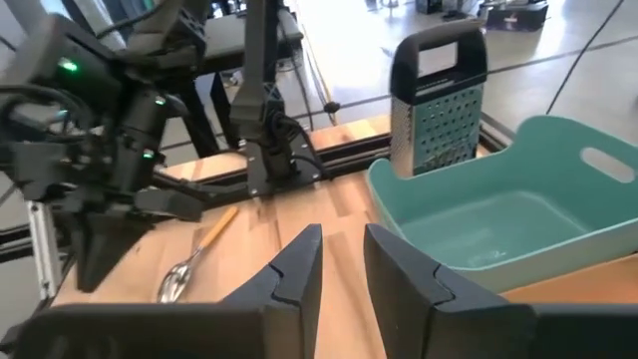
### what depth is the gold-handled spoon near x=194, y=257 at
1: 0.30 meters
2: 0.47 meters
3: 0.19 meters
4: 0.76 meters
2

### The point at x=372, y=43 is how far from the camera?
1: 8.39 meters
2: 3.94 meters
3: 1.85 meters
2

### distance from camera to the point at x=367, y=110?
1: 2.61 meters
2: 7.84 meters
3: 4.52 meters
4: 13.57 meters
1

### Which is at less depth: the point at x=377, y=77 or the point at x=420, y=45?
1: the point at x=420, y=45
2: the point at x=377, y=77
1

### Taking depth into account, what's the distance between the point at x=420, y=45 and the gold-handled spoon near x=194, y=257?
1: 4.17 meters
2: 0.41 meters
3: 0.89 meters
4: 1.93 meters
2

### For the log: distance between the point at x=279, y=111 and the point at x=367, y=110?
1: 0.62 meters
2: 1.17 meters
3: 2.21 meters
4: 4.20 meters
3

